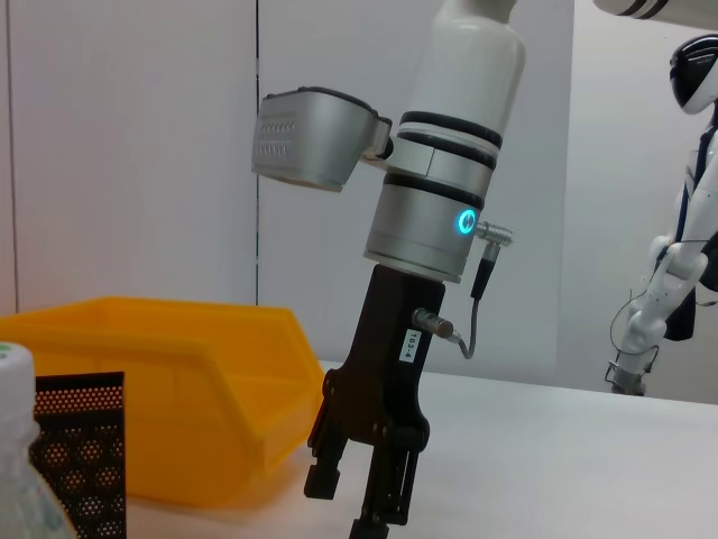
closer one? the point at x=559, y=30 / the point at x=637, y=332
A) the point at x=637, y=332
B) the point at x=559, y=30
Answer: B
How far is the point at x=693, y=259 from where the picture was taken?
A) 40 in
B) 72 in
Answer: B
Is the camera more than 60 in away from the point at x=212, y=157?
A) No
B) Yes
Answer: A
From the camera's point of view, is the point at x=250, y=62 or the point at x=614, y=254 farther away?
A) the point at x=250, y=62
B) the point at x=614, y=254
Answer: B
Does the point at x=154, y=357 lie beyond 7 in of the camera?
A) Yes
B) No
Answer: A
